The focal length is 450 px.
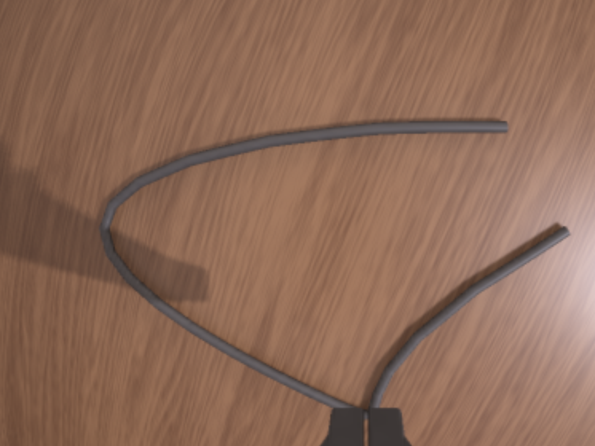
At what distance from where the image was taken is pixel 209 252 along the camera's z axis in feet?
0.612

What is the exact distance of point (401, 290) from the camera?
7.12 inches

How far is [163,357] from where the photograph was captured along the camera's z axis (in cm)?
19.7

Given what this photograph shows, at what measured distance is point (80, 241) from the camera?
193 millimetres

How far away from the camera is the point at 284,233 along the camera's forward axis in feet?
0.598

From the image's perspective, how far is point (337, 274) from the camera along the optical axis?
0.599 ft

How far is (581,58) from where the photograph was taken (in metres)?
0.157

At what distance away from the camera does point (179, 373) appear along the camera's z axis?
0.648 ft
